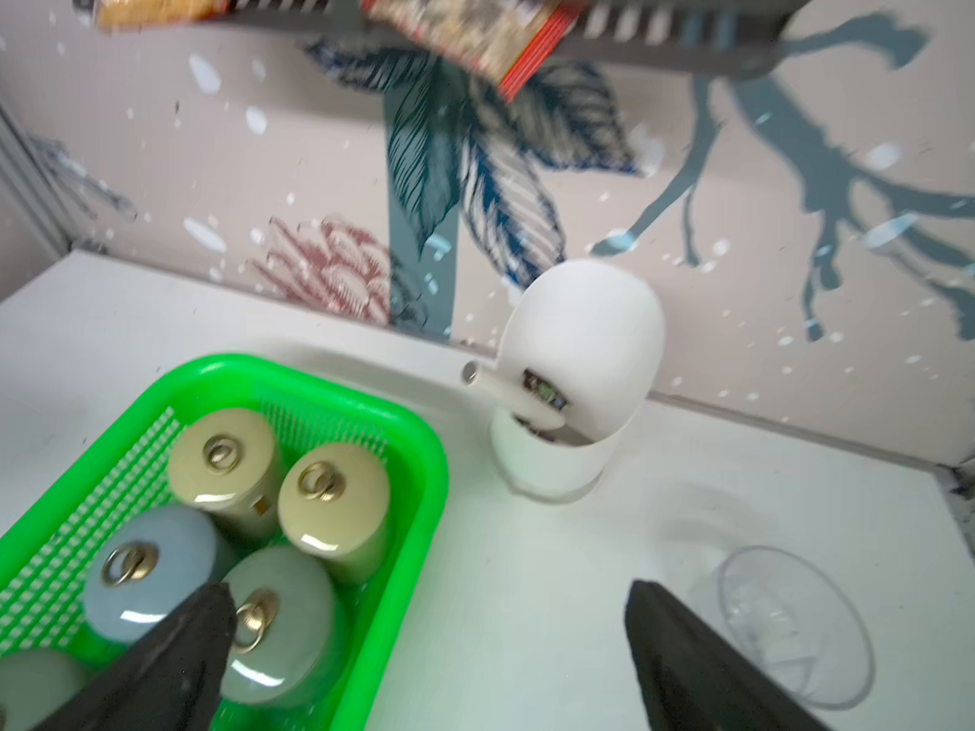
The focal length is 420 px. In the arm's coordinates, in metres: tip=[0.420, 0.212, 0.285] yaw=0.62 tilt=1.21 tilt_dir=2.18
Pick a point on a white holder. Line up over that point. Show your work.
White holder: at (583, 334)
Spot straight below the gripper: (416, 722)
Gap right in the picture ~ 0.131 m
Gap up in the picture ~ 0.225 m
Picture right, in the arm's axes = (cos(yaw), sin(yaw)) = (cos(0.62), sin(0.62)) = (0.814, 0.581)
Picture up, in the arm's axes = (-sin(yaw), cos(yaw)) = (-0.581, 0.814)
Move = gap right * picture right + gap up * picture up = 0.131 * (0.814, 0.581) + 0.225 * (-0.581, 0.814) = (-0.024, 0.259) m
Target = tip + move = (0.420, 0.212) + (-0.024, 0.259) = (0.396, 0.471) m
Length of the move = sqrt((-0.024)**2 + 0.259**2) = 0.260 m
Lined up before the move (within 0.02 m)? 0.260 >= 0.02, so no
